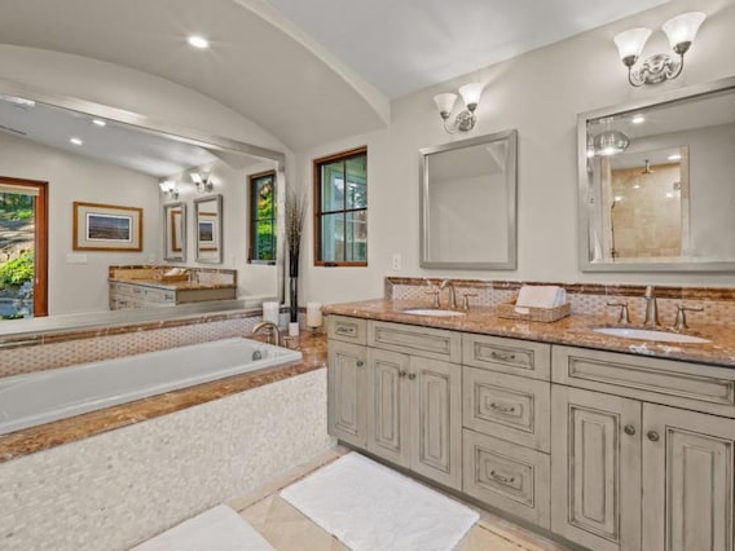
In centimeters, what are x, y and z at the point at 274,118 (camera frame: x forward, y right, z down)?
(306, -75, -128)

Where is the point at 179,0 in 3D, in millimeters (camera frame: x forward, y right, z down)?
(1957, -983, -1436)

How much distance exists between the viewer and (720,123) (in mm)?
1632

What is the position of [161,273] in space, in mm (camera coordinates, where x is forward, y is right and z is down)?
(2849, -1568, -15)

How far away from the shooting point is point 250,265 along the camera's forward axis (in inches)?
130

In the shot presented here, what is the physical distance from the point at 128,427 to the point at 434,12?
8.02ft

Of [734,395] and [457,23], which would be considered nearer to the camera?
[734,395]

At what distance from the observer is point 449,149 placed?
2443 mm

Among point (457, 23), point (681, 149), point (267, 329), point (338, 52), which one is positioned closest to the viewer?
point (681, 149)

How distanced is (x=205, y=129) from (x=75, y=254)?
49.5 inches

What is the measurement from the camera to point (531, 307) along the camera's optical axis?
70.5 inches

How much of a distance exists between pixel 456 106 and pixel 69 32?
2285mm

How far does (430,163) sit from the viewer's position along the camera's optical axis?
8.35 ft

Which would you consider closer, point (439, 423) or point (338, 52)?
point (439, 423)

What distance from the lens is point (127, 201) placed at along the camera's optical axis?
268cm

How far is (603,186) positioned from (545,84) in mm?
663

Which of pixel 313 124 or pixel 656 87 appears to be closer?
pixel 656 87

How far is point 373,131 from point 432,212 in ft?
2.72

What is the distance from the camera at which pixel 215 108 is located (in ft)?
9.68

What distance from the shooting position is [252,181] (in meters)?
3.31

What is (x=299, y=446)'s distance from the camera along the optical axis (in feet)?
7.08

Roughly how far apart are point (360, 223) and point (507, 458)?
1933 mm

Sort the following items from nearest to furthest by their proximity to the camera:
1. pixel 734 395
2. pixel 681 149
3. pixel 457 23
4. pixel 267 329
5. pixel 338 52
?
pixel 734 395, pixel 681 149, pixel 457 23, pixel 338 52, pixel 267 329
